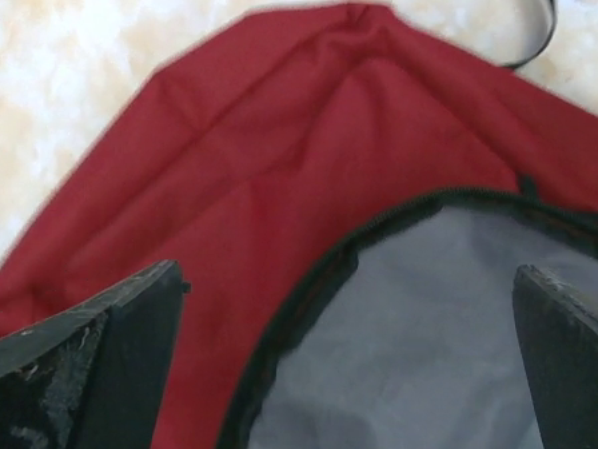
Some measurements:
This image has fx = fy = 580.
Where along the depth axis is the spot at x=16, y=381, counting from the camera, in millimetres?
~80 millimetres
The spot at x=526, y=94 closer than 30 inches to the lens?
yes
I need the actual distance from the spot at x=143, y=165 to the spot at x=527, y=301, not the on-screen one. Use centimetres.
~24.8 centimetres
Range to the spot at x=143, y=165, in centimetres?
~33.0 centimetres
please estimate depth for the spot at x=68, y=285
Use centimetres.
~32.6 centimetres
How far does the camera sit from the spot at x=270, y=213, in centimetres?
~31.0 centimetres
